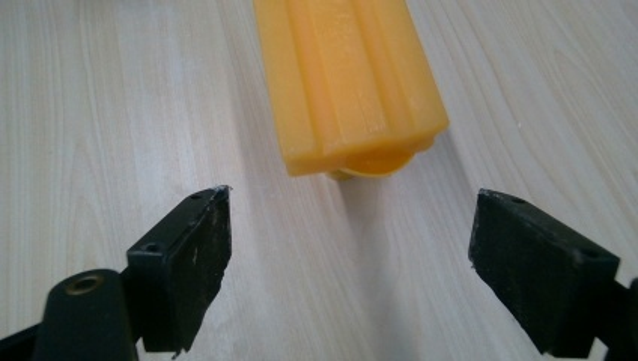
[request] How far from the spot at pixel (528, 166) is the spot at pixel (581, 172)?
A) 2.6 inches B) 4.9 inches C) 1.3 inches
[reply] C
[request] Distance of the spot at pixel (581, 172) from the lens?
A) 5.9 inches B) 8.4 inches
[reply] B
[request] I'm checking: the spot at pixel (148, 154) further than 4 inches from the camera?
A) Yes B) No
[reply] A
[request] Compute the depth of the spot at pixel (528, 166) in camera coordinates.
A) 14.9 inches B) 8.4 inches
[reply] B
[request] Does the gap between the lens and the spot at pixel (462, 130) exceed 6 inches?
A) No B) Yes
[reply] B
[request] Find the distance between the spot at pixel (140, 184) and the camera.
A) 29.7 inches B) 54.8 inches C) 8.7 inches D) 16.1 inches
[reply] C
